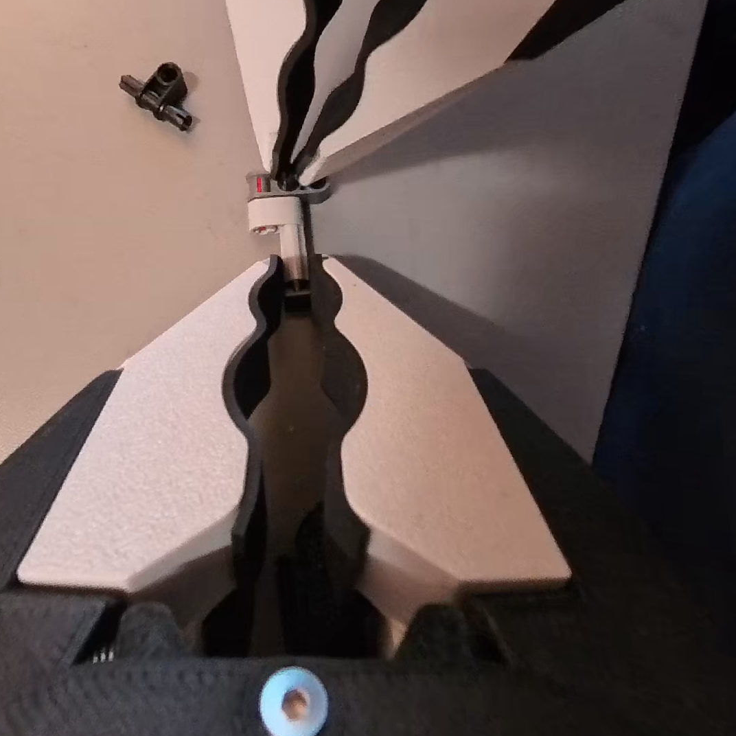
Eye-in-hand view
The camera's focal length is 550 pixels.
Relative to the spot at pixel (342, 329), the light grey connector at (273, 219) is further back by 0.04 meters.
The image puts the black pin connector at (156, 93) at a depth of 0.15 meters.
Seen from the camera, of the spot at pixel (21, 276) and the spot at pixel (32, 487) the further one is the spot at pixel (21, 276).
